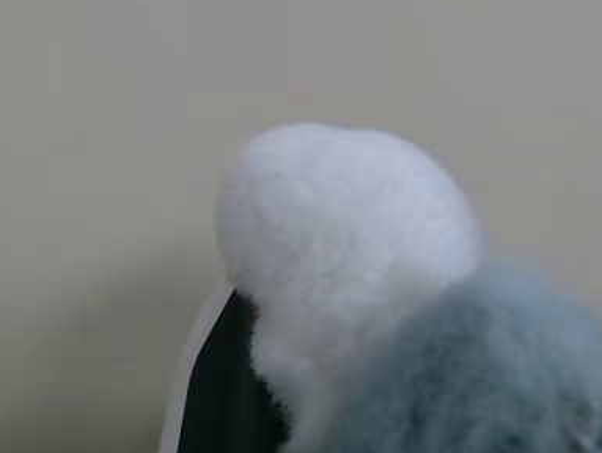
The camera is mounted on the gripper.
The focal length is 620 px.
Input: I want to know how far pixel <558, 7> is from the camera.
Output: 0.375 m
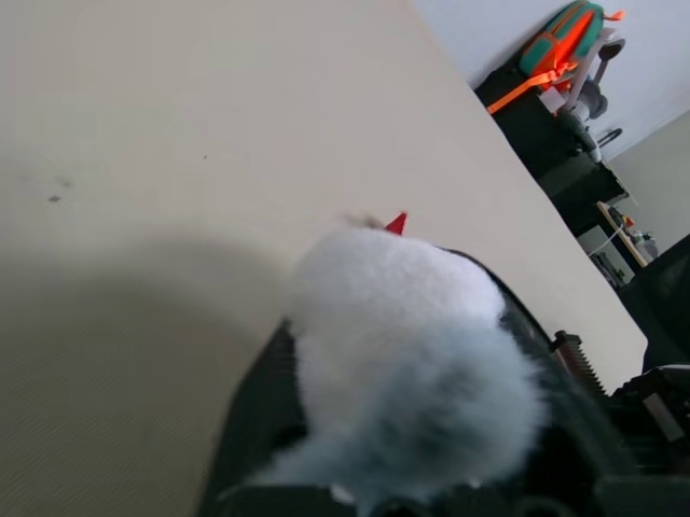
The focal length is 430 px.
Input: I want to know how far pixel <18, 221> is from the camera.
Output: 0.104 m
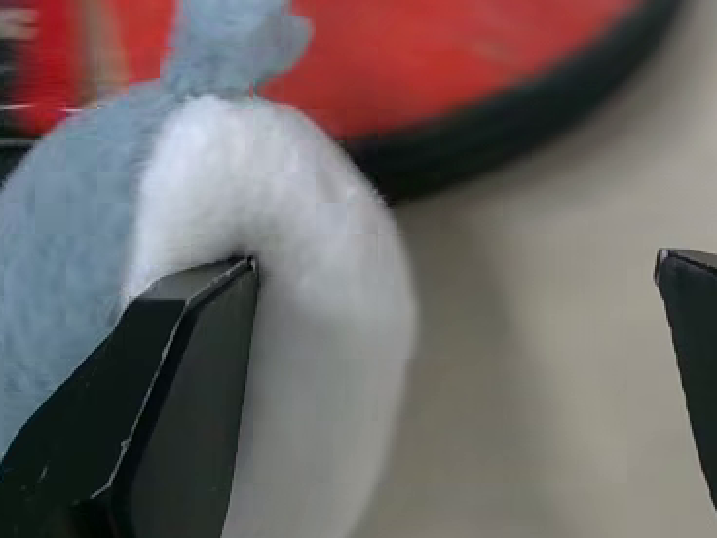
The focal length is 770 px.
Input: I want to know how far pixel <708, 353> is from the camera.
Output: 0.090 m
